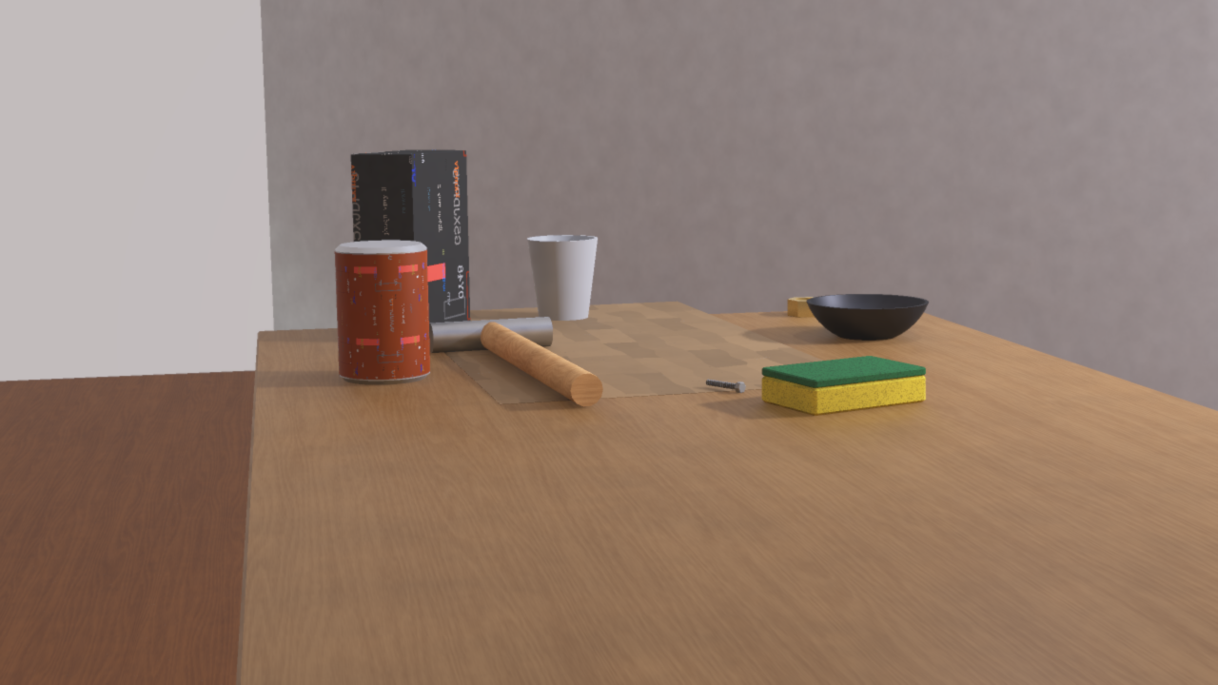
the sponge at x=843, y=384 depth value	1.19 m
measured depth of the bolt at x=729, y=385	1.28 m
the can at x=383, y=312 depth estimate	1.32 m
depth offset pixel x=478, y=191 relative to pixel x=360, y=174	3.90 m
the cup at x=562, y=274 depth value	1.68 m
